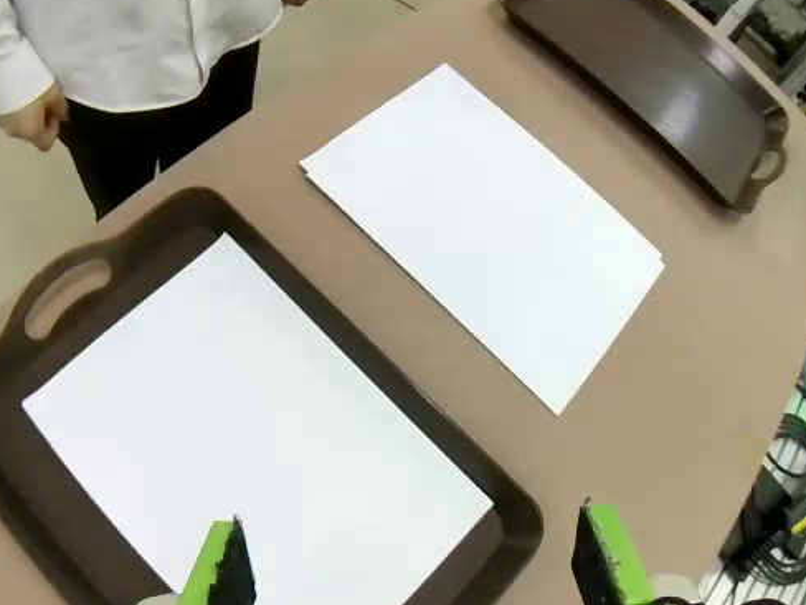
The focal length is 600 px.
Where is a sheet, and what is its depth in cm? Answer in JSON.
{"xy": [484, 225], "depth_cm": 52.8}
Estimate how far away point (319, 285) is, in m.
0.477
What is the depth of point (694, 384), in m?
0.523
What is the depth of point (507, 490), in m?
0.428
